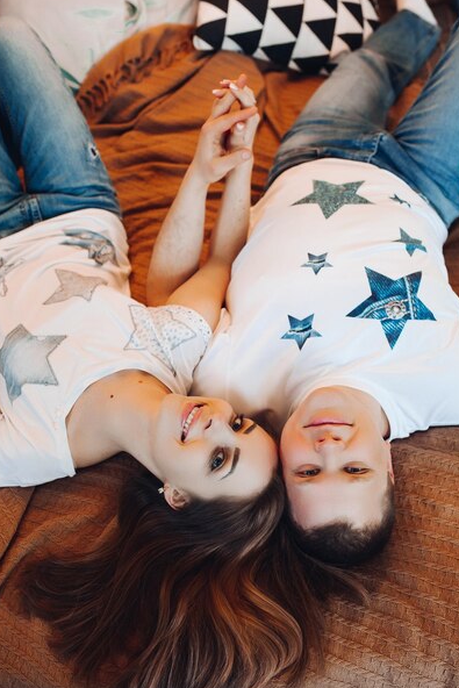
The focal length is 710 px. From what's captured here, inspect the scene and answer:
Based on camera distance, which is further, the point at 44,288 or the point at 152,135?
the point at 152,135

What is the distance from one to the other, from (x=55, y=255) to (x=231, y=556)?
24.1 inches

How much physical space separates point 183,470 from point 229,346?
261 millimetres

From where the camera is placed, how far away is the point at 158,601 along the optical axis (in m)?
1.01

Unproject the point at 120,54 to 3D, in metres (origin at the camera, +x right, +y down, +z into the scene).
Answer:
(-0.26, -0.69, 1.70)

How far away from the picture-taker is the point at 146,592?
3.38 feet

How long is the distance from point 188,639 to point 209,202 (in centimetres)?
90

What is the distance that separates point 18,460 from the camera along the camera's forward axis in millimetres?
1106

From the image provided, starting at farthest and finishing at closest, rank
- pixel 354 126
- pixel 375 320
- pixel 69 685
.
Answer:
pixel 354 126
pixel 375 320
pixel 69 685

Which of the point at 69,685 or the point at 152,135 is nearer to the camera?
the point at 69,685

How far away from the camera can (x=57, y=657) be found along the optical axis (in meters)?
1.00

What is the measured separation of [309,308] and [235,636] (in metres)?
0.52

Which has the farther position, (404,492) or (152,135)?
(152,135)

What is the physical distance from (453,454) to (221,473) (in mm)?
401

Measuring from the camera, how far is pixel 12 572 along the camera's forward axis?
3.55ft

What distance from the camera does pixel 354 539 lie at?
101 centimetres

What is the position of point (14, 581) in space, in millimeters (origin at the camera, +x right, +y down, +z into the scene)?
(-322, 356, 1072)

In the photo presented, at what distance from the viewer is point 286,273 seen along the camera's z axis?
1.21 meters

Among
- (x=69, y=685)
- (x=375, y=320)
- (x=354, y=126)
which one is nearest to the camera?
(x=69, y=685)

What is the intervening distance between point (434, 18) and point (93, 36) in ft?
2.80

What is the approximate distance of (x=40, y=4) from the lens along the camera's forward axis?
163cm

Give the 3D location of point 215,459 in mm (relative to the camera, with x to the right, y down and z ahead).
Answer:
(-20, 163, 1006)

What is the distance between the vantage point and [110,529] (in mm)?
1096
